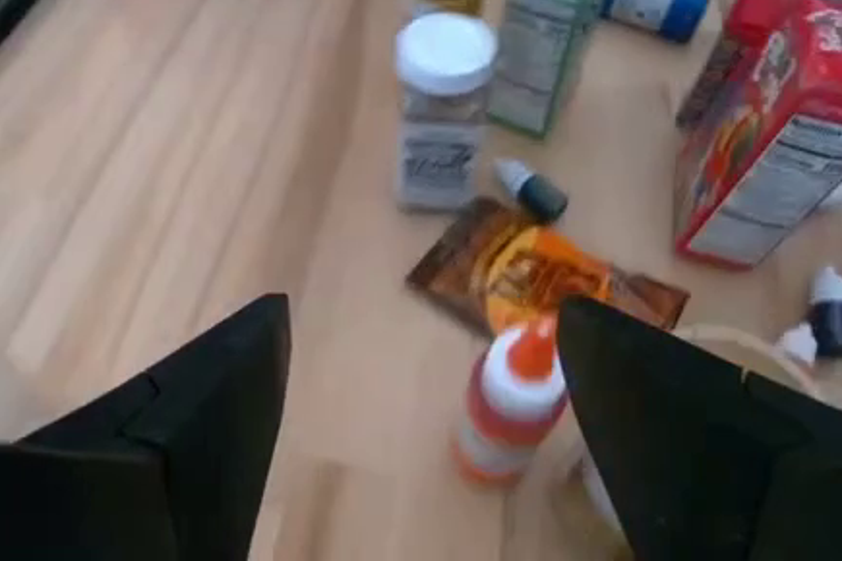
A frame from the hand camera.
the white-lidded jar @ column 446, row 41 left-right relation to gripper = right
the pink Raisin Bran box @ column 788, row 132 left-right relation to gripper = right
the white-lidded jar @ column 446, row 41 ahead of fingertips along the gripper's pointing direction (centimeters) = 20
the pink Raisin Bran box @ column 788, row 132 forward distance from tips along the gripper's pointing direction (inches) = 6
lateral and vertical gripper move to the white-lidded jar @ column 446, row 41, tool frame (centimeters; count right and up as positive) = [2, 3]
